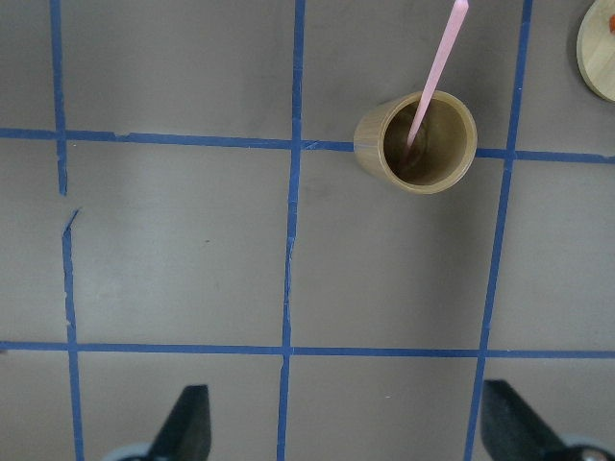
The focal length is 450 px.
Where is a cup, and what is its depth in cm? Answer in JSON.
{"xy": [443, 151], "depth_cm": 42.2}
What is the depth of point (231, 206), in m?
0.489
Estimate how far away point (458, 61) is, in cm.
47.2
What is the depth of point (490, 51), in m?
0.472
